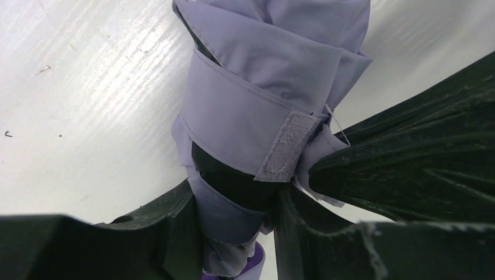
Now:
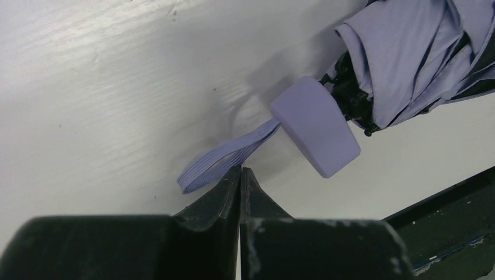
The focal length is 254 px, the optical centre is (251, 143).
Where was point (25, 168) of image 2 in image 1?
out of view
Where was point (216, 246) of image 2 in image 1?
on the gripper
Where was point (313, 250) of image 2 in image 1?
on the gripper
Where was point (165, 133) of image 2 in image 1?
out of view
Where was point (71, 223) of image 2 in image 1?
on the gripper
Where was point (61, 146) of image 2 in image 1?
out of view
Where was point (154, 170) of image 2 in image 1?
out of view
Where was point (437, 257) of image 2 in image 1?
out of view
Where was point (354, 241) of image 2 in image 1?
on the gripper
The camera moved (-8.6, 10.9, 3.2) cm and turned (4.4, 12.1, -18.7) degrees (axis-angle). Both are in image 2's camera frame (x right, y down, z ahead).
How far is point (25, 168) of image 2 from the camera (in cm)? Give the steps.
In image 1: out of view, so can't triangulate
Depth by eye ≈ 13.2 cm
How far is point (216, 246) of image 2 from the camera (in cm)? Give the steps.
In image 1: it moves with the camera, so can't triangulate
Depth by eye ≈ 5.3 cm
